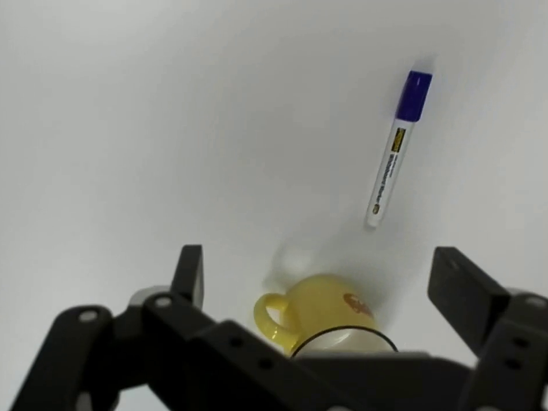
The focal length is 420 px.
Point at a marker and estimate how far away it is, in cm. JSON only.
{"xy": [418, 79], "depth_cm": 33.0}
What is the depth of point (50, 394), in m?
0.083
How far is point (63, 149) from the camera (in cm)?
35.4
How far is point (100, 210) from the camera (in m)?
0.375
